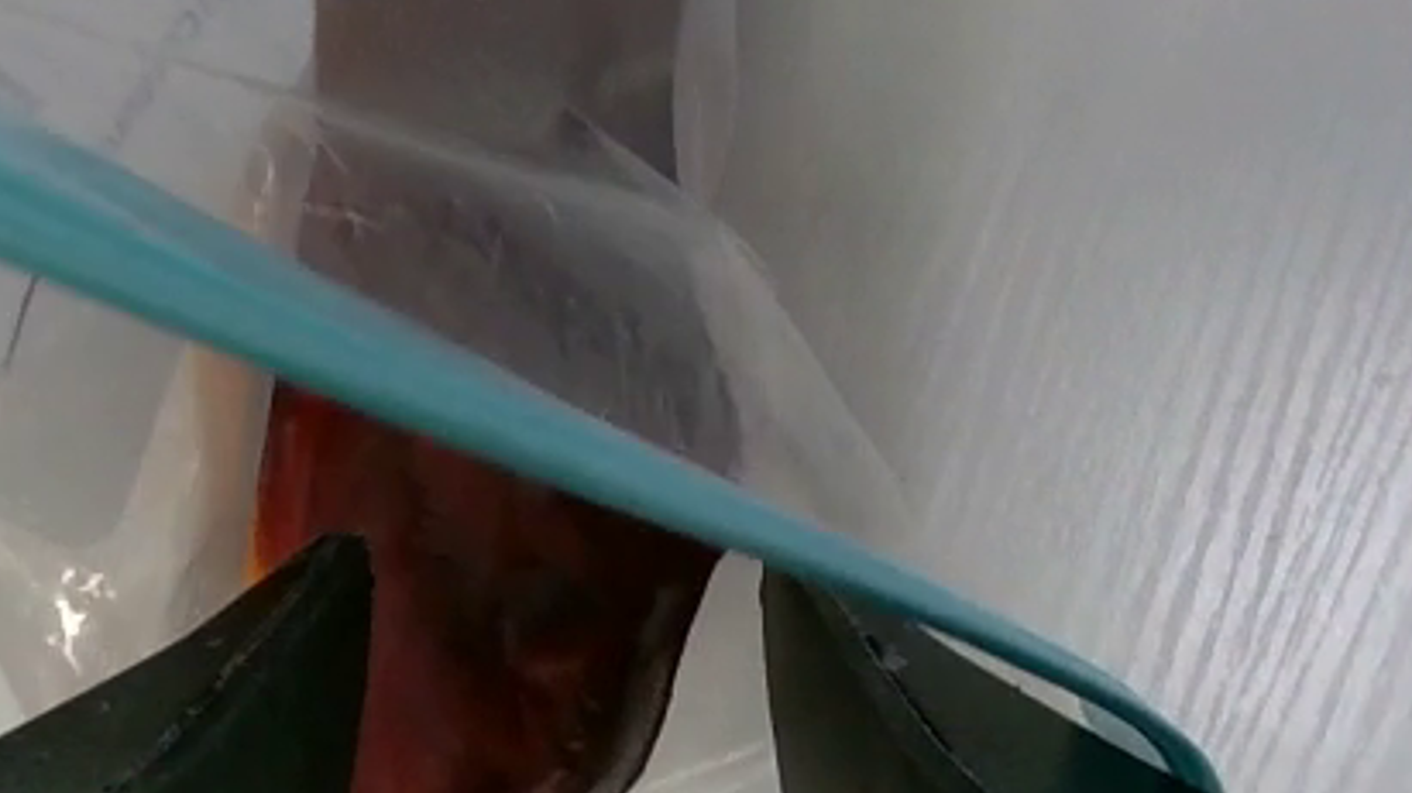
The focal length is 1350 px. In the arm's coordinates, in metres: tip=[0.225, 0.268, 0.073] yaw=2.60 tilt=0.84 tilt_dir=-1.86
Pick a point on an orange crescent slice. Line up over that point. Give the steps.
Orange crescent slice: pixel (462, 712)
Where the gripper would land: (582, 548)
Offset right in the picture: about -0.014 m
Offset up in the picture: about -0.020 m
Picture right, in the arm's axes = (cos(yaw), sin(yaw)) = (cos(2.60), sin(2.60)) = (-0.857, 0.516)
Picture up, in the arm's axes = (-sin(yaw), cos(yaw)) = (-0.516, -0.857)
Move = offset right * picture right + offset up * picture up = -0.014 * (-0.857, 0.516) + (-0.020) * (-0.516, -0.857) = (0.022, 0.010) m
New position = tip + move = (0.225, 0.268) + (0.022, 0.010) = (0.247, 0.278) m
Length of the move = sqrt(0.022^2 + 0.010^2) = 0.024 m
Already lined up (within 0.02 m)? 0.024 >= 0.02, so no
